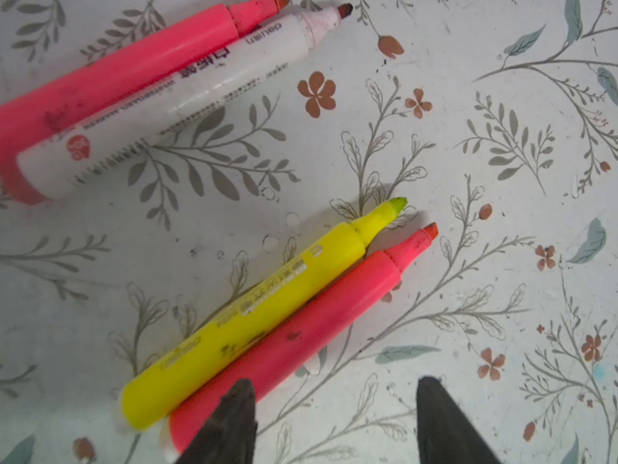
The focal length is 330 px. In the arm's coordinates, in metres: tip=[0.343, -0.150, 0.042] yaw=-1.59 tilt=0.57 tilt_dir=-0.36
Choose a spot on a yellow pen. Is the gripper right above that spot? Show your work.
Yellow pen: at (153, 394)
Spot straight below the gripper: (319, 357)
Offset right in the picture: about -0.054 m
Offset up in the picture: about -0.005 m
Picture right, in the arm's axes = (cos(yaw), sin(yaw)) = (cos(-1.59), sin(-1.59)) = (-0.019, -1.000)
Picture up, in the arm's axes = (-sin(yaw), cos(yaw)) = (1.000, -0.019)
Move = offset right * picture right + offset up * picture up = -0.054 * (-0.019, -1.000) + (-0.005) * (1.000, -0.019) = (-0.004, 0.054) m
New position = tip + move = (0.343, -0.150) + (-0.004, 0.054) = (0.339, -0.096) m
Length of the move = sqrt((-0.004)^2 + 0.054^2) = 0.054 m
Lined up (within 0.02 m)? 0.054 >= 0.02, so no
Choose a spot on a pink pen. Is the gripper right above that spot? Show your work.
Pink pen: at (296, 340)
Spot straight below the gripper: (319, 357)
Offset right in the picture: about -0.009 m
Offset up in the picture: about 0.008 m
Picture right, in the arm's axes = (cos(yaw), sin(yaw)) = (cos(-1.59), sin(-1.59)) = (-0.019, -1.000)
Picture up, in the arm's axes = (-sin(yaw), cos(yaw)) = (1.000, -0.019)
Move = offset right * picture right + offset up * picture up = -0.009 * (-0.019, -1.000) + 0.008 * (1.000, -0.019) = (0.008, 0.009) m
New position = tip + move = (0.343, -0.150) + (0.008, 0.009) = (0.351, -0.141) m
Length of the move = sqrt(0.008^2 + 0.009^2) = 0.012 m
Lined up (within 0.02 m)? 0.012 < 0.02, so yes
